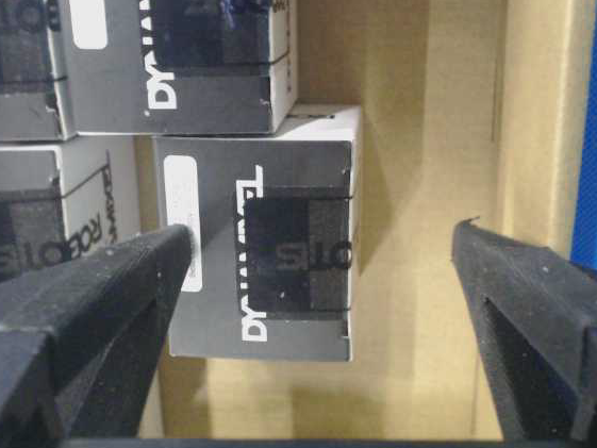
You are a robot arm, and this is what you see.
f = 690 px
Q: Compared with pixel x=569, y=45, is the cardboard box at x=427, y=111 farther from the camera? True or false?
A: true
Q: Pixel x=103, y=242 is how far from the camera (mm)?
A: ~192mm
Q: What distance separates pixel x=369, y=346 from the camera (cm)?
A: ~23.1cm
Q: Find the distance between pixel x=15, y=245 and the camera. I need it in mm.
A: ~169mm
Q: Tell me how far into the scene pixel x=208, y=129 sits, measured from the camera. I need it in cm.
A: ~15.5cm
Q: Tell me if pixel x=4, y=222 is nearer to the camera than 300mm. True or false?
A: true
